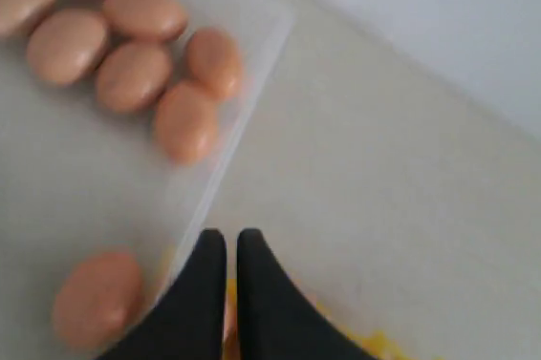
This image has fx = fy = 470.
distance from camera to the brown egg at pixel [69, 44] (millimeters): 293
the brown egg at pixel [69, 44]_width (millimeters): 40
